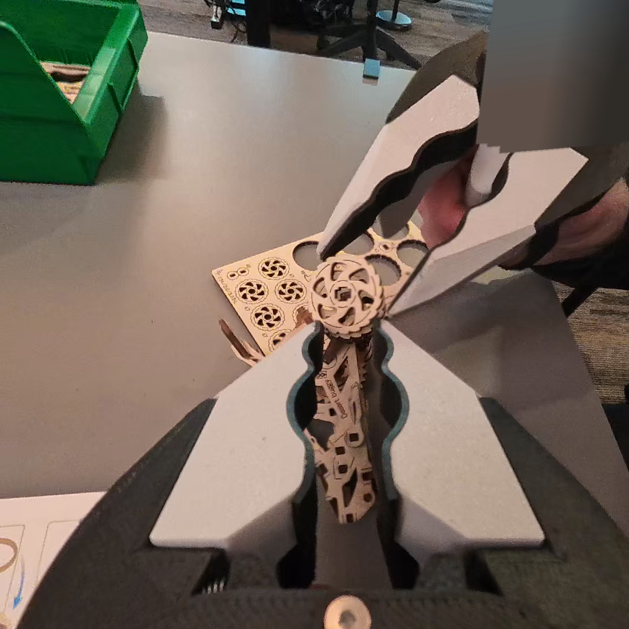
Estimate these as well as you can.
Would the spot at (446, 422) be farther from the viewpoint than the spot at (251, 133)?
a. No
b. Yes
a.
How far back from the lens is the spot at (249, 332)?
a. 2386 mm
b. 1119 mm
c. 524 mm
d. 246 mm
d.
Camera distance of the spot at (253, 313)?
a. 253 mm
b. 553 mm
a.
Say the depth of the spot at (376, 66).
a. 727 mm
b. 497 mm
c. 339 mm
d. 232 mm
b.
